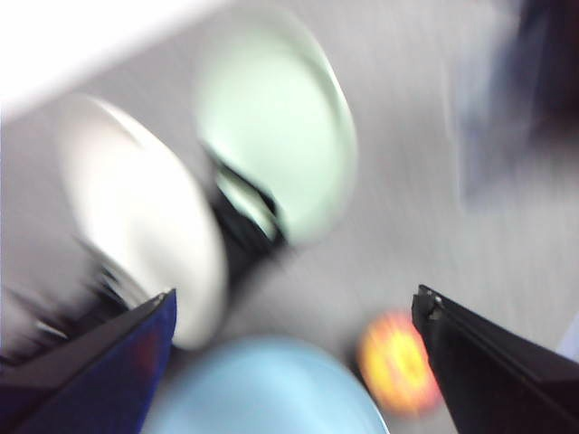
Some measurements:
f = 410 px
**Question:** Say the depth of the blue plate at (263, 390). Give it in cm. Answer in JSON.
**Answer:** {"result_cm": 38.1}

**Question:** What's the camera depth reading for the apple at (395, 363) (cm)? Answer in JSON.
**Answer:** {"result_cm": 34.1}

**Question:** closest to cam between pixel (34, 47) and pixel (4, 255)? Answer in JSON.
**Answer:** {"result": "pixel (4, 255)"}

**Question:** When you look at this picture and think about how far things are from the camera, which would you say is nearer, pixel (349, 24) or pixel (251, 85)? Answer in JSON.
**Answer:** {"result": "pixel (251, 85)"}

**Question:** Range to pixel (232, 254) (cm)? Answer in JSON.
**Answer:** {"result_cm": 44.8}

